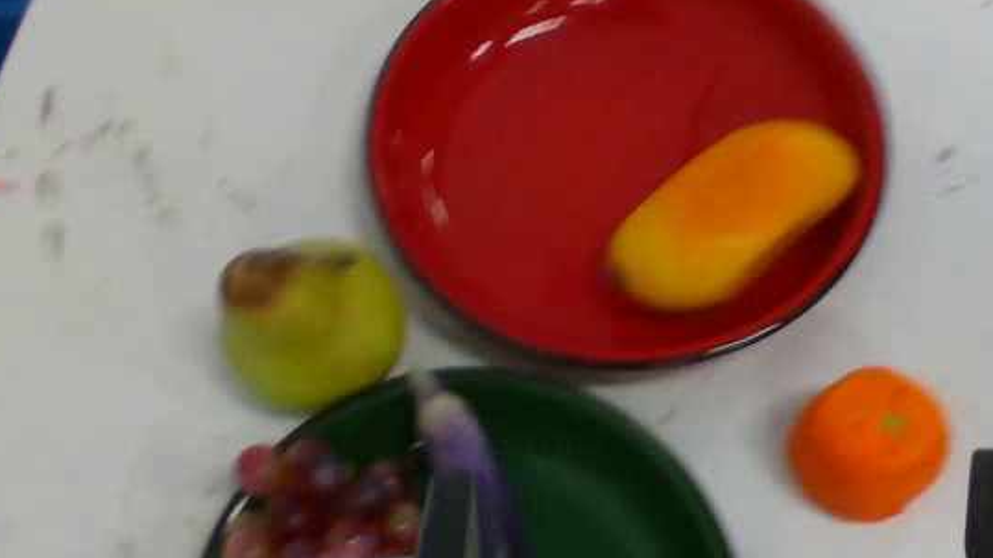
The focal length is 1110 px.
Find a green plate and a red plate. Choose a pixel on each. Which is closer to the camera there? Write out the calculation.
Green plate: at (648, 514), depth ≈ 46.6 cm
Red plate: at (502, 145), depth ≈ 54.5 cm
Compare the depths: 46.6 < 54.5
Closer to the camera: green plate
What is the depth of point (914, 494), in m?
0.45
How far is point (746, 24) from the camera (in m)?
0.55
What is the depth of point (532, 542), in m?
0.47
